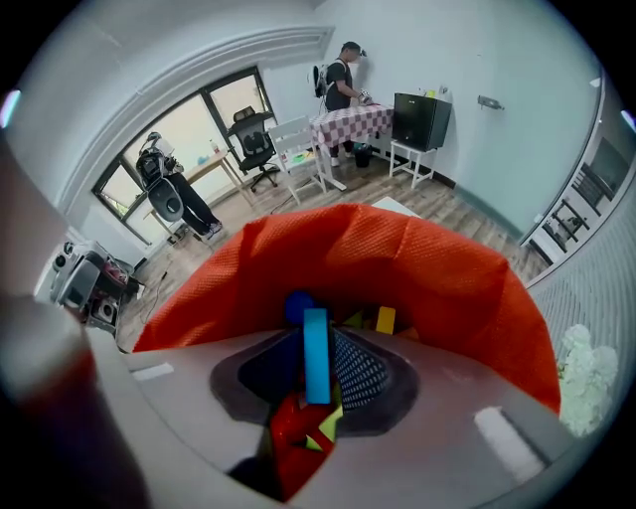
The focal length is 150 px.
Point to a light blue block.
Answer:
(316, 353)

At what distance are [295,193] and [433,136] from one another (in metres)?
1.540

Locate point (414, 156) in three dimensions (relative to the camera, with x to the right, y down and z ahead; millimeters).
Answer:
(1270, -1220, 1535)

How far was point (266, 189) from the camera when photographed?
2152 millimetres

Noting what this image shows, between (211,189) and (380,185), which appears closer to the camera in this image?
(380,185)

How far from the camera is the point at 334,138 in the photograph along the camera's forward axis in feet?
3.702

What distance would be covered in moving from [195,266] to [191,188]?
3.120 feet

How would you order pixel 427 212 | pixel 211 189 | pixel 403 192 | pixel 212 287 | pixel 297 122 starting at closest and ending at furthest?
pixel 212 287 → pixel 297 122 → pixel 427 212 → pixel 403 192 → pixel 211 189

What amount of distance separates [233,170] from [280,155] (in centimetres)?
140.3

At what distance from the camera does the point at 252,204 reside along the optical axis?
6.560ft

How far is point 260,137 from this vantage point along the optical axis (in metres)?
1.918

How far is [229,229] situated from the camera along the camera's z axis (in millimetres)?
1813

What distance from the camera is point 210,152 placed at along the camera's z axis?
77.63 inches

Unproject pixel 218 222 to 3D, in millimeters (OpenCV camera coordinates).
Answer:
(-1344, -392, 1806)

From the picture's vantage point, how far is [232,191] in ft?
7.809

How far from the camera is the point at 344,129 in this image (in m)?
1.104

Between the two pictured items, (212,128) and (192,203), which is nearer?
(192,203)

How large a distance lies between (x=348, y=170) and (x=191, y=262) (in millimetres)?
2484
